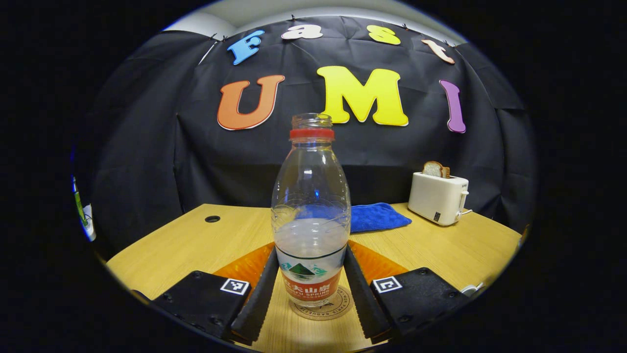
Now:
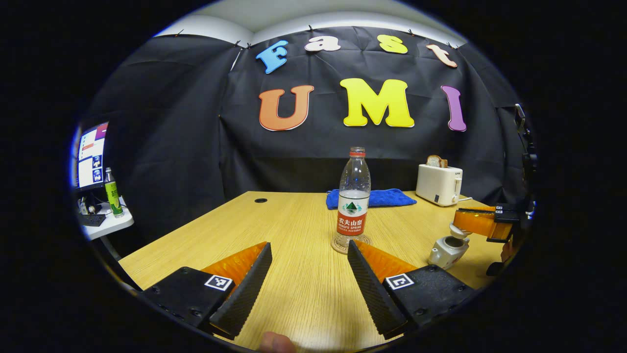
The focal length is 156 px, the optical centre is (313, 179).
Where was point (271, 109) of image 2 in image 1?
[232, 103]
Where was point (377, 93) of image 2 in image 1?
[363, 83]
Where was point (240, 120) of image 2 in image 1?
[196, 119]
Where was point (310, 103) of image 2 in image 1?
[279, 95]
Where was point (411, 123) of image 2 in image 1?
[405, 121]
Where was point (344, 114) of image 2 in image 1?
[320, 109]
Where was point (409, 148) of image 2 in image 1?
[401, 152]
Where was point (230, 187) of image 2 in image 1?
[188, 198]
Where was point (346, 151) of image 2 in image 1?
hidden
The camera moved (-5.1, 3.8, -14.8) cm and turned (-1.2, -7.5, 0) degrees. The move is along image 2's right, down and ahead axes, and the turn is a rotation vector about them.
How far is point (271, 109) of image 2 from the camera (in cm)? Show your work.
In image 1: (232, 103)
Lens distortion: too large to triangulate
Depth by eye: about 67.1 cm
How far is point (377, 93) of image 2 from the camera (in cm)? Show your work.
In image 1: (363, 83)
Lens distortion: too large to triangulate
Depth by eye: about 55.7 cm
